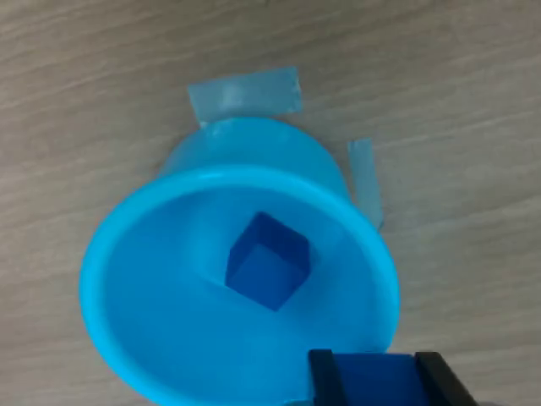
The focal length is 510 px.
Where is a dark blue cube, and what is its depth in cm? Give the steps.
Pixel: (269, 255)
Edge pixels: (249, 297), (289, 228)
Span in pixels = √((289 − 249)² + (297 − 228)²) = 80 px
True span ≈ 3.4 cm
Depth = focal length × true span / span in pixels = 510 × 3.4 / 80 = 21.7 cm
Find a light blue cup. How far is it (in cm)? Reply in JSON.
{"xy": [187, 340], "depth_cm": 20.2}
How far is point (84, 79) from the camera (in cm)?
20.6
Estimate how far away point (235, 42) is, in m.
0.198
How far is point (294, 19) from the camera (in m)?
0.194
